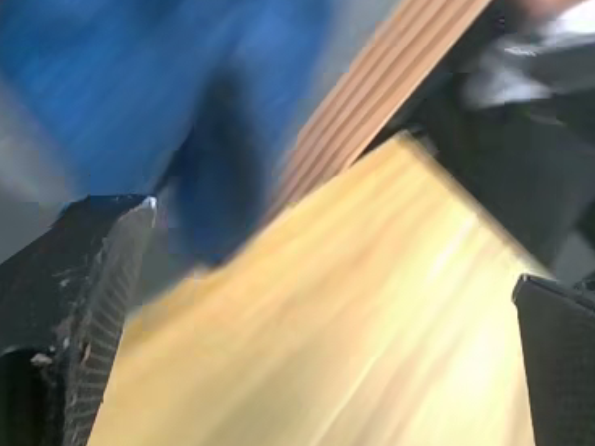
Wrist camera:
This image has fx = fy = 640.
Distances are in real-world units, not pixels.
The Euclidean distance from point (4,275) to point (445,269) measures 43.1 cm.
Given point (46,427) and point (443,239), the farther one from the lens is point (443,239).
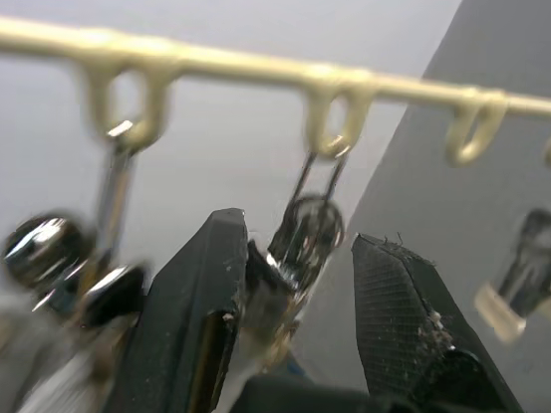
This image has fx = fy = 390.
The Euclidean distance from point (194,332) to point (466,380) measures 4.4 cm.
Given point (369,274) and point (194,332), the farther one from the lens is point (369,274).
